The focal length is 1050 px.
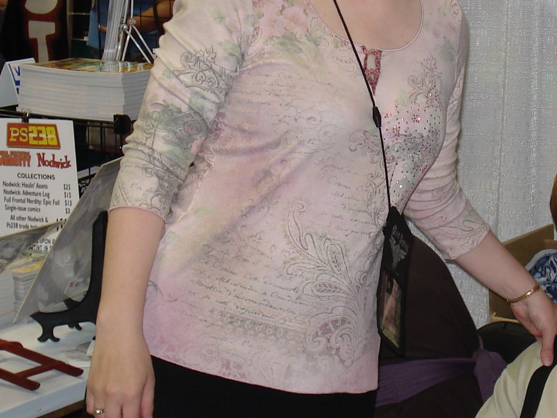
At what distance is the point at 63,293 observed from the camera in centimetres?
207

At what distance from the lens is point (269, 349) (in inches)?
51.6

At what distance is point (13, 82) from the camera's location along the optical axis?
2.58m

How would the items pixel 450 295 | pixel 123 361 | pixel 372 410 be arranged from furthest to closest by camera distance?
pixel 450 295
pixel 372 410
pixel 123 361

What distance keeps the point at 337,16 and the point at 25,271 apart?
3.31 ft

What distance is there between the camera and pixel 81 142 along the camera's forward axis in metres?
3.09

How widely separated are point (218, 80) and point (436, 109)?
1.02 feet

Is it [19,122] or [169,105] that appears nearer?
[169,105]

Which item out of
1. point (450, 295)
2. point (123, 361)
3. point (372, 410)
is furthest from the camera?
point (450, 295)

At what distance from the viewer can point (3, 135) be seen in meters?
2.27

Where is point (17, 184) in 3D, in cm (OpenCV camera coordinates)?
(-54, -5, 228)

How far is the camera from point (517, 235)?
2.56m

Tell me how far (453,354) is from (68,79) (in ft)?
3.44

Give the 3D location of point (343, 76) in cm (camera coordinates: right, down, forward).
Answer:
(8, -17, 132)

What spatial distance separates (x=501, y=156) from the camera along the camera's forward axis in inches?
100

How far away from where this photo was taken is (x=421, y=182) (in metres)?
1.59

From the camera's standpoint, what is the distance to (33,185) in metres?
2.27

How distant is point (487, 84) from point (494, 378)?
862 millimetres

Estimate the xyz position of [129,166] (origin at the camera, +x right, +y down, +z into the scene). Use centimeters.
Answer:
(-17, -5, 127)

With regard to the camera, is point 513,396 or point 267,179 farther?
point 513,396

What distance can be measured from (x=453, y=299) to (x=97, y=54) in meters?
2.79

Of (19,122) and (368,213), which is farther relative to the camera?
(19,122)

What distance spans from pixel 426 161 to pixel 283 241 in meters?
0.25
